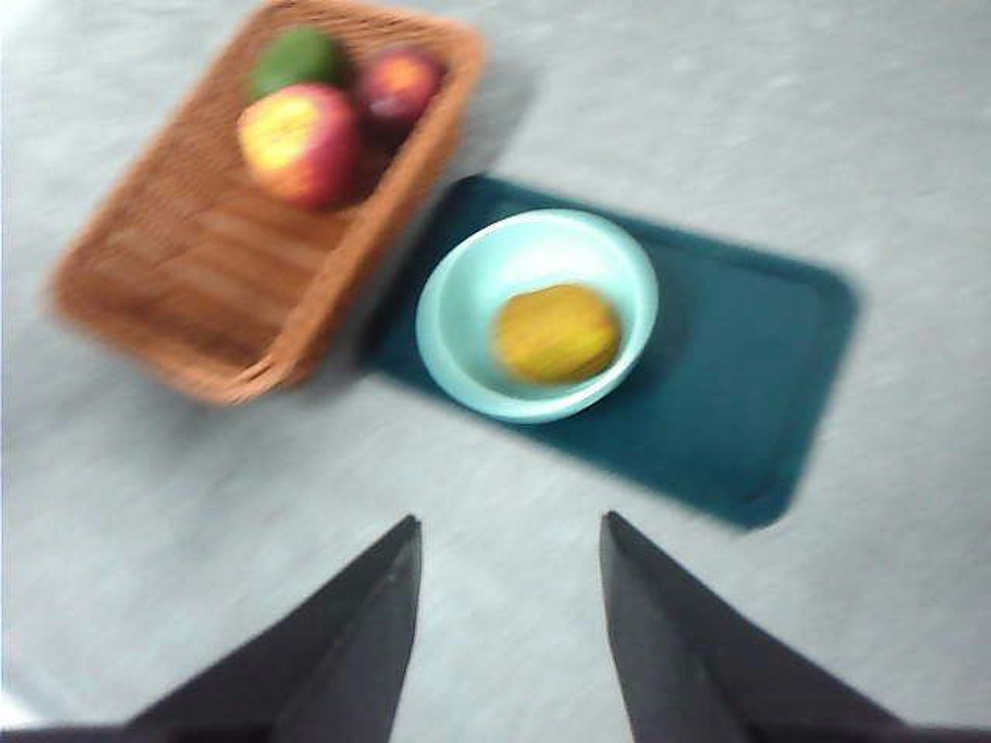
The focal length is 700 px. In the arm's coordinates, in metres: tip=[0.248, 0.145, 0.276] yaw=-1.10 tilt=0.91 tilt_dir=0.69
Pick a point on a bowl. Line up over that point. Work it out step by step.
Bowl: pixel (527, 254)
Spot straight below the gripper: (643, 682)
Gap right in the image ≈ -0.044 m
Gap up in the image ≈ 0.225 m
Image right, in the arm's axes = (cos(yaw), sin(yaw)) = (cos(-1.10), sin(-1.10)) = (0.454, -0.891)
Image up, in the arm's axes = (-sin(yaw), cos(yaw)) = (0.891, 0.454)
Move = gap right · image right + gap up · image up = -0.044 · (0.454, -0.891) + 0.225 · (0.891, 0.454) = (0.180, 0.141) m
Goal = tip + move = (0.248, 0.145) + (0.180, 0.141) = (0.428, 0.286) m
Distance to move = √(0.180² + 0.141²) = 0.229 m
Lined up before the move (within 0.02 m)? 0.229 ≥ 0.02, so no
